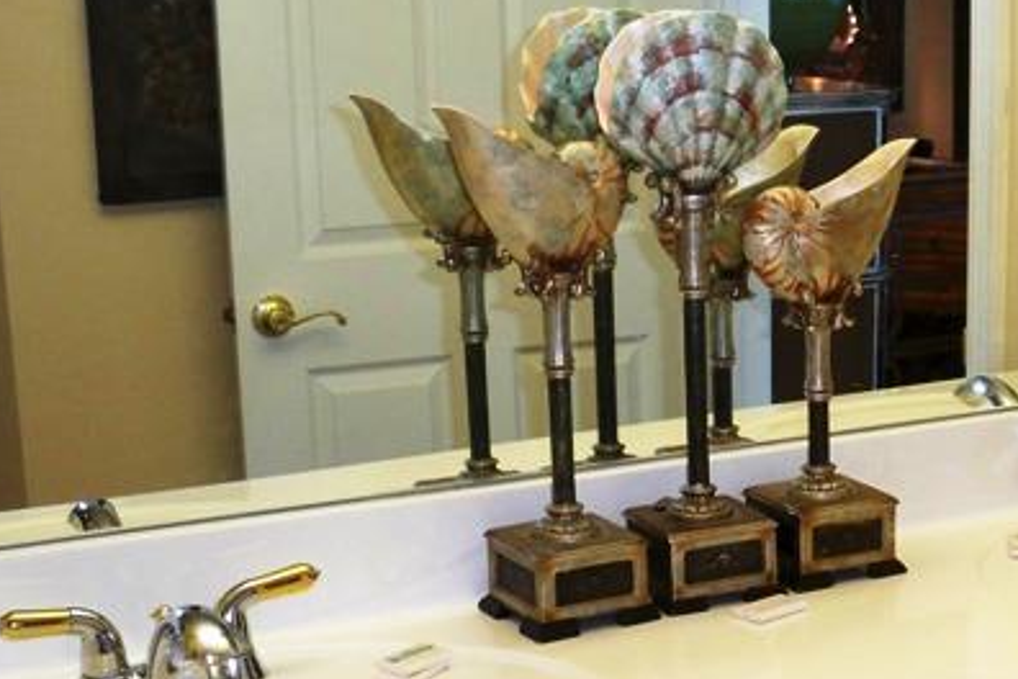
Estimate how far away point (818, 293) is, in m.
1.795
